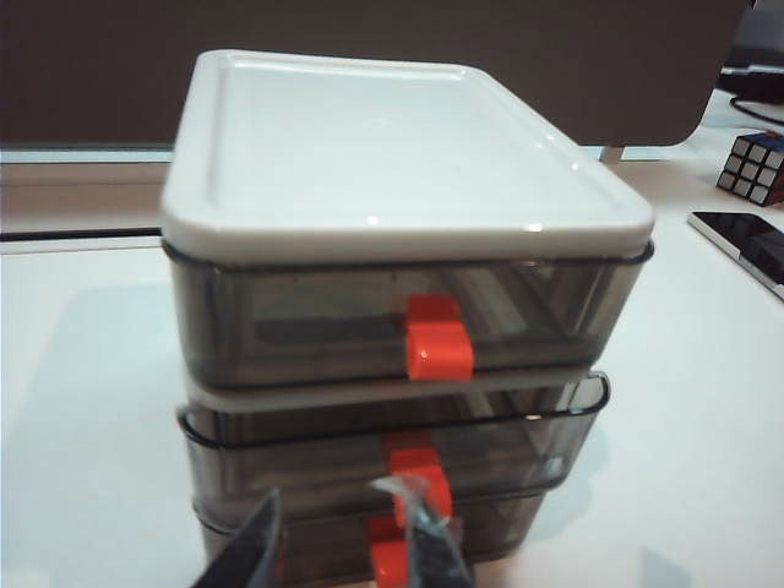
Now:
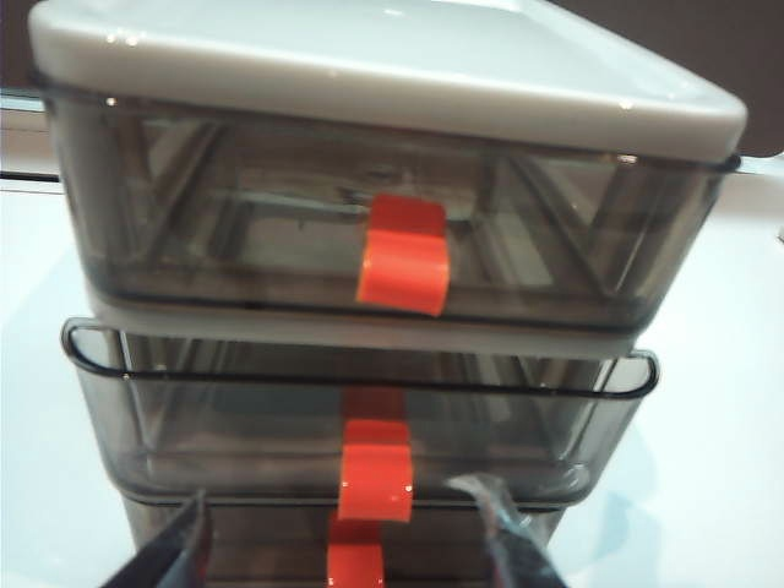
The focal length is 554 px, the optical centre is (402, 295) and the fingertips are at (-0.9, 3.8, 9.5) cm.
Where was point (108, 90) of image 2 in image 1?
[218, 256]
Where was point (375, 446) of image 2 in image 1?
[412, 468]
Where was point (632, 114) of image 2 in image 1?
[578, 232]
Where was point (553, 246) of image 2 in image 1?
[522, 296]
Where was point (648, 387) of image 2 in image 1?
[603, 402]
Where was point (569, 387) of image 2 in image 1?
[546, 408]
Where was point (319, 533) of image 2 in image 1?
[363, 536]
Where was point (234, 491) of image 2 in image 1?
[301, 516]
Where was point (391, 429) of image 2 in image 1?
[423, 455]
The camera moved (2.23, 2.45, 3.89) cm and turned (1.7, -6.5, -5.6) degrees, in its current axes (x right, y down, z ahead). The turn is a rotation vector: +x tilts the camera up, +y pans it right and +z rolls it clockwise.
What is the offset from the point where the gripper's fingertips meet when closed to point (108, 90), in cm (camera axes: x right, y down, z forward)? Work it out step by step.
Same point in image 1: (218, 256)
Lens distortion: small
Without the rotation = (218, 256) rotated by (-1.7, 6.5, 5.6) degrees = (289, 259)
Disparity in x = 289 - 108 = 181 px
Pixels from centre = 289 - 402 = -113 px
Depth = (focal length * move right - pixels from centre * move ahead) / disparity = (554 * 2.23 - (-113) * 3.89) / 181 = (1235.42 - (-439.57)) / 181 = 1674.99 / 181 = 9.3 cm
Right of the camera = (x - centre x) * depth / focal length = (108 - 402) * 9.3 / 554 = -4.9 cm
Down from the camera = (y - centre y) * depth / focal length = (90 - 295) * 9.3 / 554 = -3.4 cm
From the fingertips = (right, down, depth) - fingertips = (-4.9, -3.4, 9.3) - (-0.9, 3.8, 9.5) = (-4.0, -7.2, -0.2) cm
Would closing now pinch that exact spot? no
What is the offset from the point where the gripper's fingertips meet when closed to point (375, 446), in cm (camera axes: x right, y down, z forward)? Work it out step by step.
Same point in image 1: (412, 468)
Lens distortion: small
Without the rotation = (412, 468) rotated by (-1.7, 6.5, 5.6) degrees = (457, 491)
Disparity in x = 457 - 375 = 82 px
Pixels from centre = 457 - 402 = 55 px
Depth = (focal length * move right - pixels from centre * move ahead) / disparity = (554 * 2.23 - 55 * 3.89) / 82 = (1235.42 - 213.95) / 82 = 1021.47 / 82 = 12.5 cm
Right of the camera = (x - centre x) * depth / focal length = (375 - 402) * 12.5 / 554 = -0.6 cm
Down from the camera = (y - centre y) * depth / focal length = (446 - 295) * 12.5 / 554 = 3.4 cm
From the fingertips = (right, down, depth) - fingertips = (-0.6, 3.4, 12.5) - (-0.9, 3.8, 9.5) = (0.3, -0.4, 3.0) cm
Would closing now pinch that exact spot? no
